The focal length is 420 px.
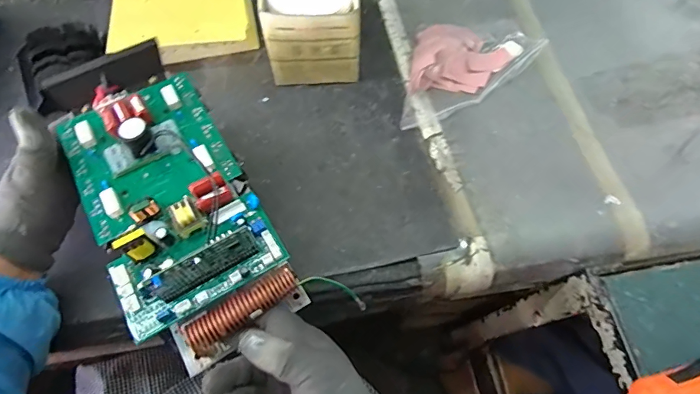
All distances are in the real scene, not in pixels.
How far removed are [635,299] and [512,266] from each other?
12.5 cm

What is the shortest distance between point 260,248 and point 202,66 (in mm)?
329

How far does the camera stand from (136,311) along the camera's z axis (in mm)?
316

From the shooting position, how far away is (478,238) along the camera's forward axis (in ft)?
1.435

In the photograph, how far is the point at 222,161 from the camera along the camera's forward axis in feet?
1.233

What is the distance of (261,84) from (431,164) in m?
0.239

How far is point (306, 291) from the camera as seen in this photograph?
423 mm

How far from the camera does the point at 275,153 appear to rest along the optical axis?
50.1 cm

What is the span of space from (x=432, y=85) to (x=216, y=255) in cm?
35.6

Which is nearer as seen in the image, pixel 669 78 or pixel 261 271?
pixel 261 271

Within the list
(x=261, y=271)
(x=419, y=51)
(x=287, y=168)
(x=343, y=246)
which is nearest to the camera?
(x=261, y=271)

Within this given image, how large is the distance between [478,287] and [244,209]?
0.851 feet

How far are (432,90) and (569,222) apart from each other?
0.226m

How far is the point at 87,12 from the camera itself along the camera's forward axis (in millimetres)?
569

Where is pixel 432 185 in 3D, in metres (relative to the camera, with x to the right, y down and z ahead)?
(0.091, -0.013, 0.469)

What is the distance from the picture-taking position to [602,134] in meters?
0.510

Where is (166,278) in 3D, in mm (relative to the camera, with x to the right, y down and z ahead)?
(-131, 58, 300)

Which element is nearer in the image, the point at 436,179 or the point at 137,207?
the point at 137,207

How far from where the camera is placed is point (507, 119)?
0.514m

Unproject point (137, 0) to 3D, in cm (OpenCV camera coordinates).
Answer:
(-27.2, -25.1, 53.9)

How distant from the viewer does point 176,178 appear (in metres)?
0.369

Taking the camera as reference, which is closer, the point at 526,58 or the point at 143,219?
the point at 143,219

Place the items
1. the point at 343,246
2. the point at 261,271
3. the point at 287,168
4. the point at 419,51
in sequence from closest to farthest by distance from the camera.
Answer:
1. the point at 261,271
2. the point at 343,246
3. the point at 287,168
4. the point at 419,51
